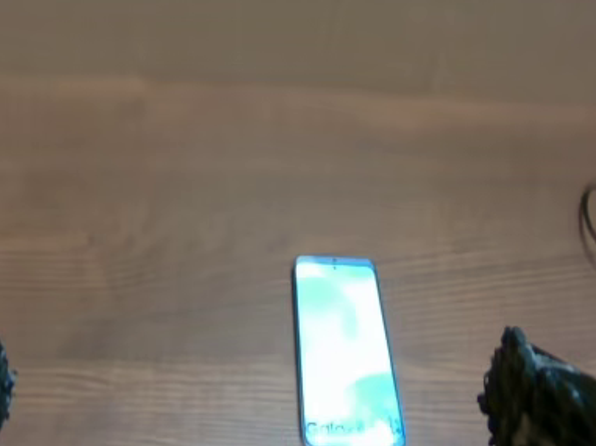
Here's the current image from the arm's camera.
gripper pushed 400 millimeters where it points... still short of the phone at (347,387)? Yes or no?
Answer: No.
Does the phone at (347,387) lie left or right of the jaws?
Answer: Right.
